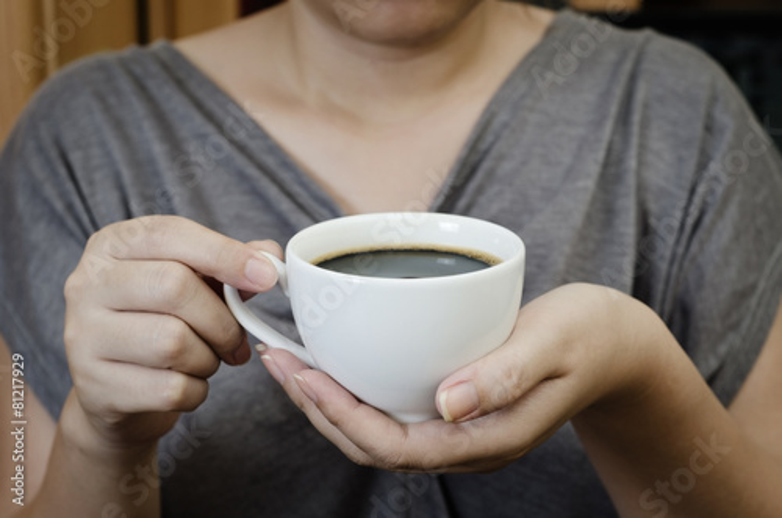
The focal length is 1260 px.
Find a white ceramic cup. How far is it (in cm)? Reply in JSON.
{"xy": [394, 310], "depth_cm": 48.7}
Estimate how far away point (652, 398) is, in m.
0.613
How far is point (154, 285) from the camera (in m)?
0.535
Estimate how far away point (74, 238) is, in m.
0.726
